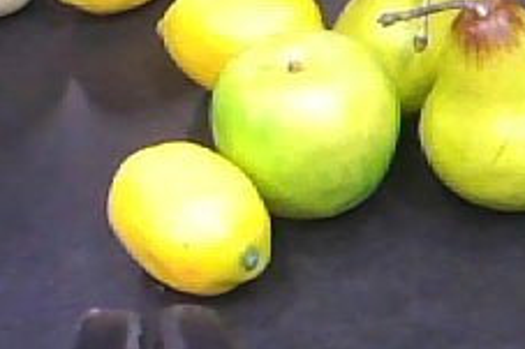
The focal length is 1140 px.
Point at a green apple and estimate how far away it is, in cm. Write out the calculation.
Pixel: (308, 116)
Edges: (249, 47), (372, 191)
Size in pixels = √((372 − 249)² + (191 − 47)²) = 189 px
Actual size ≈ 8.1 cm
Distance = focal length × actual size / size in pixels = 1140 × 8.1 / 189 = 48.9 cm
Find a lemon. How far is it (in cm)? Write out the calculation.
Pixel: (183, 209)
Edges: (142, 267), (239, 171)
Size in pixels = √((239 − 142)² + (267 − 171)²) = 136 px
Actual size ≈ 5.5 cm
Distance = focal length × actual size / size in pixels = 1140 × 5.5 / 136 = 46.1 cm
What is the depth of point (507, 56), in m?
0.44
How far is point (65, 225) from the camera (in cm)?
53.3
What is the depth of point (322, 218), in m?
0.49
